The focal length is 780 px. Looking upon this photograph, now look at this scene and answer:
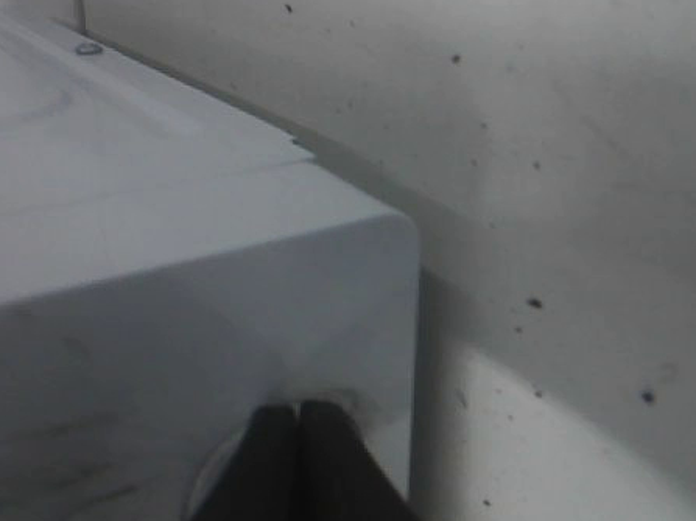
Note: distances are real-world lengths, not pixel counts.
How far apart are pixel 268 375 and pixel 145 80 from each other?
12.4 centimetres

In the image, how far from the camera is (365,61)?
0.542 ft

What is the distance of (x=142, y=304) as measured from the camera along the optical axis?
0.342 feet

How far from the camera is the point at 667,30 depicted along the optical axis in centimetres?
10.7

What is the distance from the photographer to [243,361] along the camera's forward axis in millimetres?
117

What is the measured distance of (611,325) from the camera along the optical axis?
0.124 m

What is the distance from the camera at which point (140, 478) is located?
11.3 centimetres

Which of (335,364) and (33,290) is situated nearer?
(33,290)

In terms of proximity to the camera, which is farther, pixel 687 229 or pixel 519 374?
pixel 519 374

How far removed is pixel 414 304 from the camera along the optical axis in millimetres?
134

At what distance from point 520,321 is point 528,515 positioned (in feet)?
0.126

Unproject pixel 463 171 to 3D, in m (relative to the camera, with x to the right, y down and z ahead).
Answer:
(0.021, -0.016, 0.146)

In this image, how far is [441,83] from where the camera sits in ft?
0.479

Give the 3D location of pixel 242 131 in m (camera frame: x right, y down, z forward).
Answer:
(-0.023, -0.028, 0.166)

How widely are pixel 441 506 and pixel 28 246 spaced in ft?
0.356

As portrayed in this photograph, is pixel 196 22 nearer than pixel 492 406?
No

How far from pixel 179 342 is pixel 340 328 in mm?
28

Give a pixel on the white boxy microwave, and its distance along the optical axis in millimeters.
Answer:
[108,276], 101 millimeters
